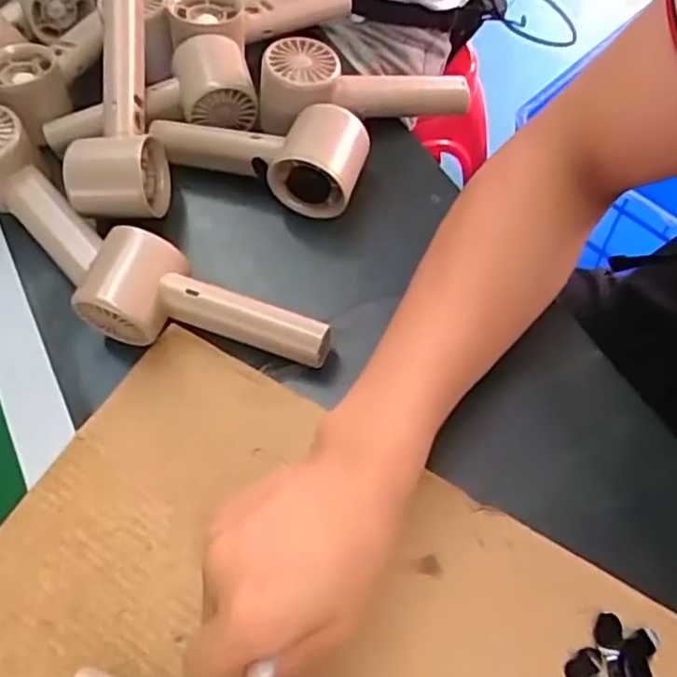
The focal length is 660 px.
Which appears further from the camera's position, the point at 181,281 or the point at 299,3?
the point at 299,3

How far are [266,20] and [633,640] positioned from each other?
494 millimetres

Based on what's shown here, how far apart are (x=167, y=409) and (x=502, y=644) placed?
22.9 cm

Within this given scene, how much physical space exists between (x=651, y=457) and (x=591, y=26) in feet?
4.881

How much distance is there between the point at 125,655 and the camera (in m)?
0.345

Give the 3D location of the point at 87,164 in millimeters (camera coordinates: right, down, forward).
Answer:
(-173, -119, 450)

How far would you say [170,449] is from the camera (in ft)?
1.285

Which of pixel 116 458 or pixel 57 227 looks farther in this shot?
pixel 57 227

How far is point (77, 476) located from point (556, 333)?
30.2 centimetres

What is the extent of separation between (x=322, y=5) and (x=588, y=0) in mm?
1300

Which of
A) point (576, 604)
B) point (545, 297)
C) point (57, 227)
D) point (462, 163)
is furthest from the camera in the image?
point (462, 163)

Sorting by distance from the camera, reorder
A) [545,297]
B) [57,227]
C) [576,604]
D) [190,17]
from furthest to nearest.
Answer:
1. [190,17]
2. [57,227]
3. [545,297]
4. [576,604]

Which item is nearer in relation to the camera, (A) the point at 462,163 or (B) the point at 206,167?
(B) the point at 206,167

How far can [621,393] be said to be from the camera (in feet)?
1.303

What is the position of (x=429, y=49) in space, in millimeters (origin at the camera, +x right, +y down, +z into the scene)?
(111, -353, 801)

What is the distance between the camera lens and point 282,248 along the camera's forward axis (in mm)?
473

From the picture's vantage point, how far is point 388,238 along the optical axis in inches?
18.26

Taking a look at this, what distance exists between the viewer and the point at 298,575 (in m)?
0.291

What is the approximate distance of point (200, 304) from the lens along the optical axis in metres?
0.401

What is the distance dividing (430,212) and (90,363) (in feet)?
0.844

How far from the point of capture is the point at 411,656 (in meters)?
0.340

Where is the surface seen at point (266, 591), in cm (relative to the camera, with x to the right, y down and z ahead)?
(-3.2, 11.1, 28.7)

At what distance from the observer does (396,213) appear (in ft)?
1.541
